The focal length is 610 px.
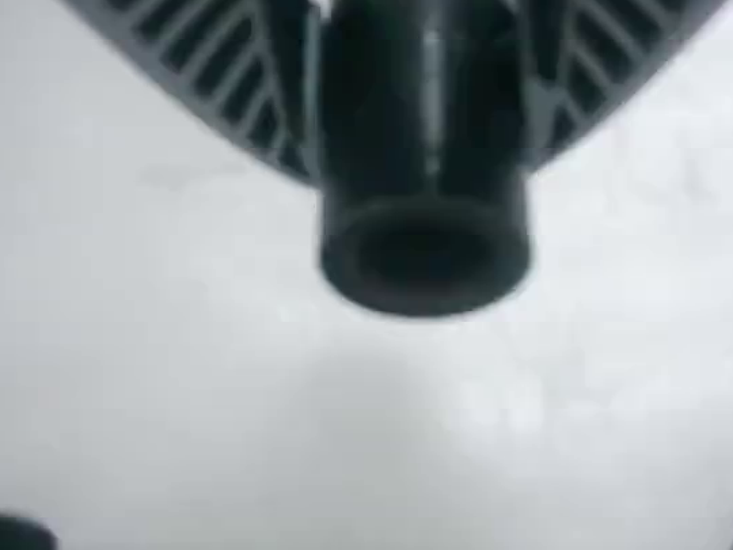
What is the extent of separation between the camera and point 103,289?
176 mm

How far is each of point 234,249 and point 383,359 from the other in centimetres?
5.4

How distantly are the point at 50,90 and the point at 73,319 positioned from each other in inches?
2.65

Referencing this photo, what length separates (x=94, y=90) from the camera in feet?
0.490

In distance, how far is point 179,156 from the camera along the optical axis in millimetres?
156

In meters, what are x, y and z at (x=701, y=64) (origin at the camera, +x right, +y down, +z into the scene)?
(0.075, -0.047, 0.139)

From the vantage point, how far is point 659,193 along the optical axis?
15.4 centimetres

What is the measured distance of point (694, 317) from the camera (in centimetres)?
17.1

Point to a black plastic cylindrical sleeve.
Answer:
[425,224]

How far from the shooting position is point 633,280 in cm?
16.6

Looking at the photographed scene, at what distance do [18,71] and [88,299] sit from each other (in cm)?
6.4

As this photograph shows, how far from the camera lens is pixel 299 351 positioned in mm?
183

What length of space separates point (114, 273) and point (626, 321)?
0.471 feet

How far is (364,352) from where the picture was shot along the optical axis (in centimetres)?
18.2

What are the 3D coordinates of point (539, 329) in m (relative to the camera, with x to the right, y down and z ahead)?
(0.049, 0.015, 0.175)
